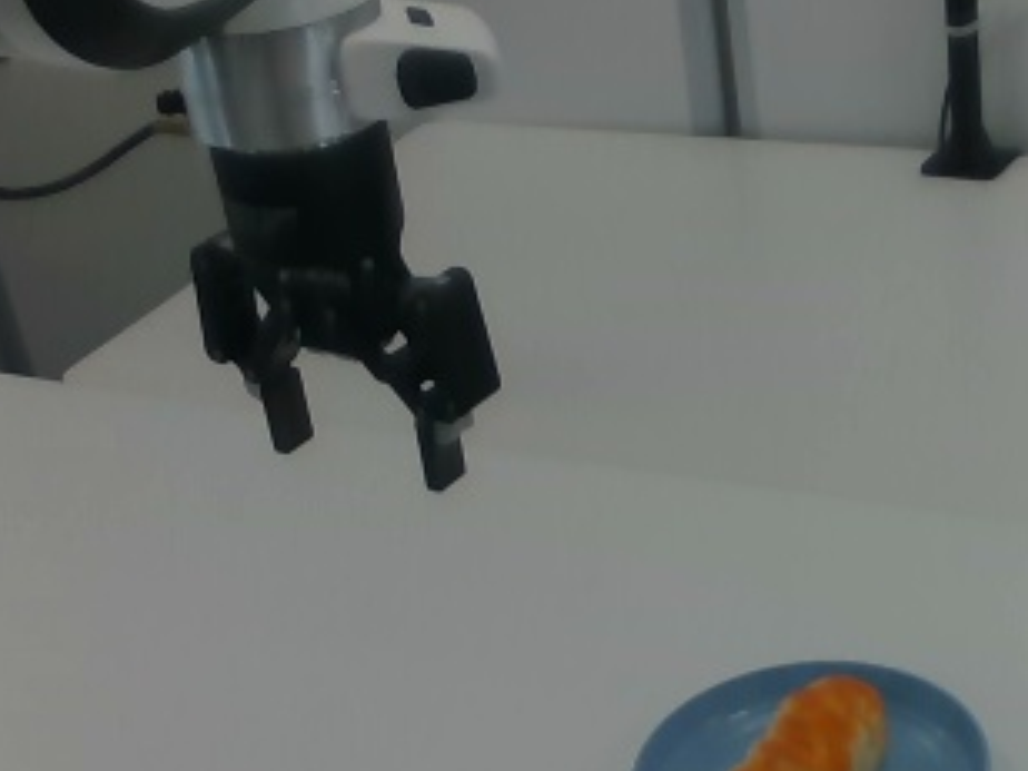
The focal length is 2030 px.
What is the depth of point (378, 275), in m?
0.865
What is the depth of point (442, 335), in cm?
85.7
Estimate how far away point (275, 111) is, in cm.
80.8
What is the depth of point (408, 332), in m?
0.902
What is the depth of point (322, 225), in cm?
84.2
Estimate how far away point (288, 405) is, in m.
0.954
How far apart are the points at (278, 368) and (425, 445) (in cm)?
9.4
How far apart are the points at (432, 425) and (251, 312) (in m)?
0.117
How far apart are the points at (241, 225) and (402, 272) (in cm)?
7.0
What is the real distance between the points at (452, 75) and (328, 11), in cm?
5.5
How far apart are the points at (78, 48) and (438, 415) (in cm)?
23.5
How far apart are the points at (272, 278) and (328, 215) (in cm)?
6.9
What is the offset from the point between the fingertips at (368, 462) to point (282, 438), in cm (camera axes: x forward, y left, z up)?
1.0, 4.2, 1.2
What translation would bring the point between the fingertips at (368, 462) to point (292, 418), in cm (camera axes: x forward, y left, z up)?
1.3, 3.8, 2.1
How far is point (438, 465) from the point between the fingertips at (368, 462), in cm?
5.1
